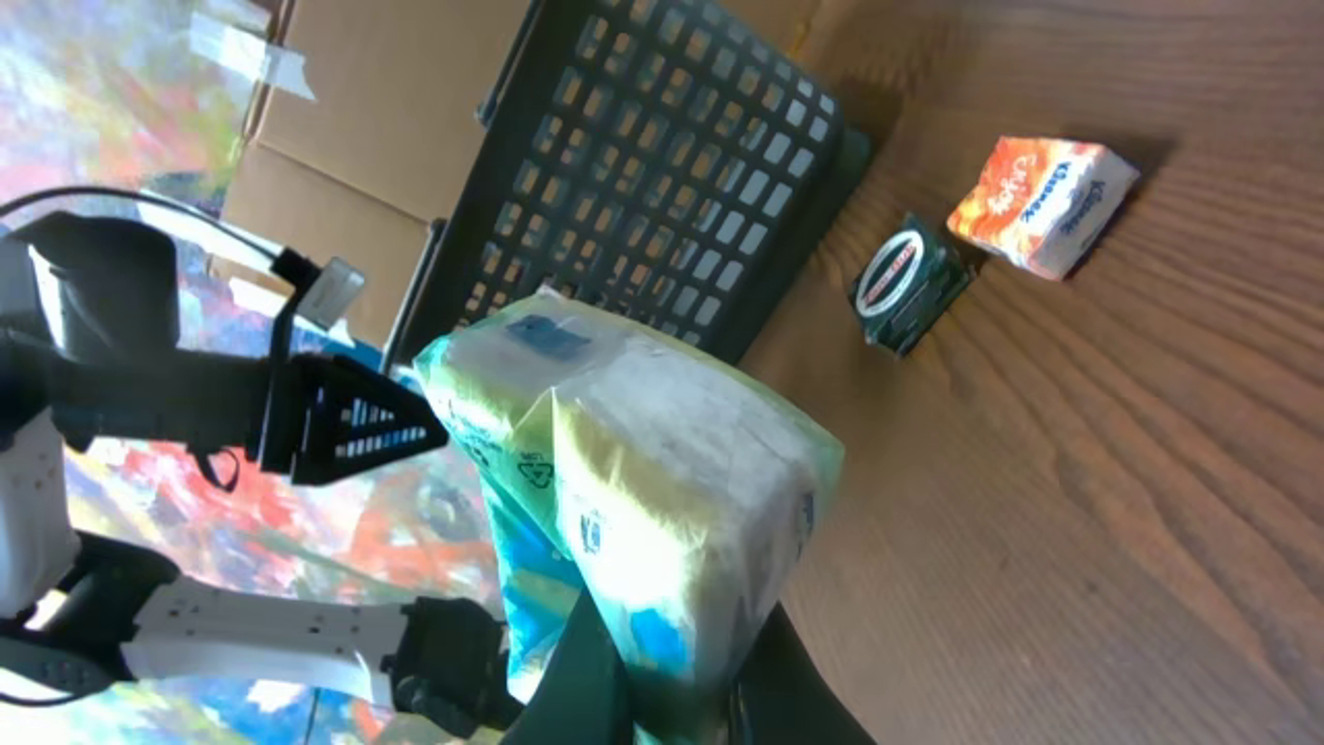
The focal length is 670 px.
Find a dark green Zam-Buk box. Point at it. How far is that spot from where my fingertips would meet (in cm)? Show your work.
Where the fingertips would meet: pixel (654, 616), depth: about 9.5 cm
Dark green Zam-Buk box: pixel (917, 276), depth: about 35.7 cm
Forward = object depth - fingertip depth = 35.7 - 9.5 = 26.2 cm
Right of the fingertips: about 14.0 cm
Down from the fingertips: about -8.4 cm
Distance = sqrt(forward^2 + right^2 + down^2) = sqrt(26.2^2 + 14.0^2 + (-8.4)^2) = 30.9 cm
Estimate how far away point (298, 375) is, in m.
0.38
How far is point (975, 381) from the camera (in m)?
0.32
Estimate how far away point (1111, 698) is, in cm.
20.7
